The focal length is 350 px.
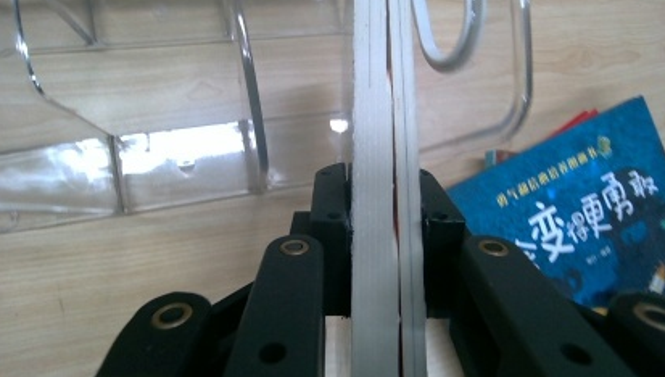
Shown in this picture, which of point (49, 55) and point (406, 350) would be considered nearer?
point (406, 350)

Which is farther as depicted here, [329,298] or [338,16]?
[338,16]

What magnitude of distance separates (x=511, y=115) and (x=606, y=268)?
0.130 metres

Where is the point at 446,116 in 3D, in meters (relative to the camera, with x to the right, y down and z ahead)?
(0.085, -0.053, 0.259)

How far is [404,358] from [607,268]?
0.823 ft

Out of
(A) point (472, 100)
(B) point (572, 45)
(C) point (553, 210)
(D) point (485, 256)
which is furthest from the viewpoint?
(B) point (572, 45)

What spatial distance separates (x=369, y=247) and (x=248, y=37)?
0.652 ft

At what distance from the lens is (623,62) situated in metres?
0.298

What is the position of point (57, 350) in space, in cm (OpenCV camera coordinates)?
(-15.6, 9.2, 19.9)

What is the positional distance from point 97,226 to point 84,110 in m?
0.070

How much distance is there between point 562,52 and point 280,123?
24.1cm

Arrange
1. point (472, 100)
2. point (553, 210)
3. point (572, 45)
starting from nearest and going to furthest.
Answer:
1. point (553, 210)
2. point (472, 100)
3. point (572, 45)

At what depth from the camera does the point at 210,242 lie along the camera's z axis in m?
0.219

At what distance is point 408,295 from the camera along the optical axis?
0.079 m

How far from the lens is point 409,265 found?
0.264 ft

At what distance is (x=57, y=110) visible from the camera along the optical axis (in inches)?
8.08

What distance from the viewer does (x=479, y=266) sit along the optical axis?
0.221ft

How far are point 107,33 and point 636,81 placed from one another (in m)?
0.413

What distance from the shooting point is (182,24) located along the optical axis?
0.222 metres

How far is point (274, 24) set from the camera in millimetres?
235

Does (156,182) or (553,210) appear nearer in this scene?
(156,182)

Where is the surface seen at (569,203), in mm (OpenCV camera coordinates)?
(167, 11, 243)

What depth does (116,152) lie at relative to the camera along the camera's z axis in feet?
0.692
